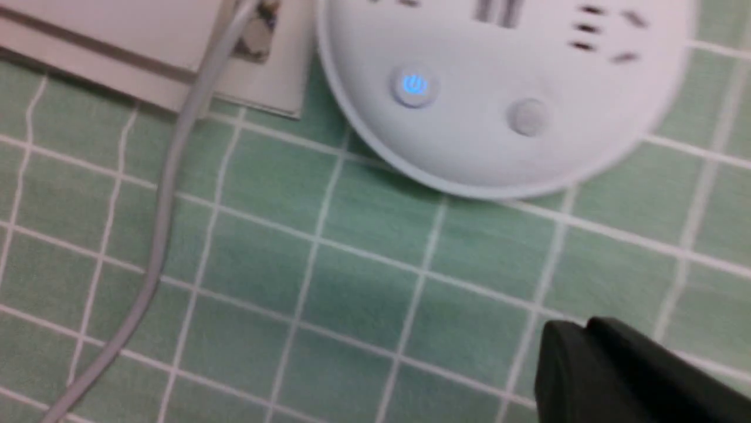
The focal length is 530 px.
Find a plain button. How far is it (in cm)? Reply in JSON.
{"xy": [528, 116], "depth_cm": 19.0}
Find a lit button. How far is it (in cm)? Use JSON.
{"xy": [413, 86], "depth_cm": 19.4}
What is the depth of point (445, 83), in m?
0.194
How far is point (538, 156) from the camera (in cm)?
19.2
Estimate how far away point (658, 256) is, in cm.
21.7
